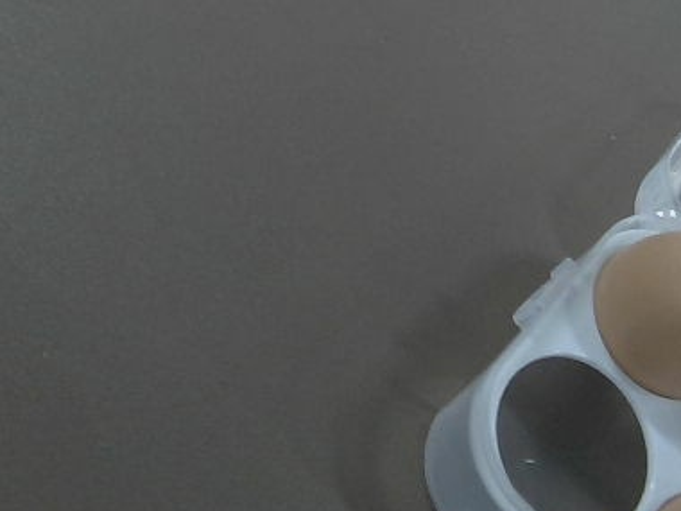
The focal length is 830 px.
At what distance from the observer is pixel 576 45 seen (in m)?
0.304

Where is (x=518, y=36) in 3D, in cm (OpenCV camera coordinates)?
(6.5, -8.0, 29.6)

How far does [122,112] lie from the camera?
0.759 ft

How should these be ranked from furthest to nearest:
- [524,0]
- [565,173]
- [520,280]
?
1. [524,0]
2. [565,173]
3. [520,280]

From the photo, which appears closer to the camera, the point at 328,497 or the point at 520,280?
the point at 328,497

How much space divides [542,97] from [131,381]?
0.552 feet

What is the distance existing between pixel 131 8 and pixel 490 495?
16.8cm

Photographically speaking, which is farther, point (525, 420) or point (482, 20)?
point (482, 20)

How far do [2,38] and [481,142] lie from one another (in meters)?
0.142

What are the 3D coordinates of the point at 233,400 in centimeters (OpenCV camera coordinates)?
(-2.5, 3.5, 20.6)

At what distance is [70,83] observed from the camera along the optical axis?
0.755 ft

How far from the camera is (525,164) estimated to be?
270 mm

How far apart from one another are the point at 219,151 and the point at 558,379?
0.377ft

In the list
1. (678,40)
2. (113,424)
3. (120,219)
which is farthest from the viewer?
(678,40)

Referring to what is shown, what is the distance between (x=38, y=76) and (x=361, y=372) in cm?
11.6

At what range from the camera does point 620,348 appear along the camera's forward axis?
20.3cm

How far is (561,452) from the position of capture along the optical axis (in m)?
0.224

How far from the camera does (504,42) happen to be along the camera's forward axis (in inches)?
11.48

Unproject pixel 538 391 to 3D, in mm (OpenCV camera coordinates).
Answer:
(55, 38, 231)

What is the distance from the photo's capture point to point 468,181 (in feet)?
0.848

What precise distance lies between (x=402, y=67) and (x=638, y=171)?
9.2 cm

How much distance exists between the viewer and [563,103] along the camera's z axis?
0.944 ft

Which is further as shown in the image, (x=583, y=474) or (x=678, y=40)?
(x=678, y=40)
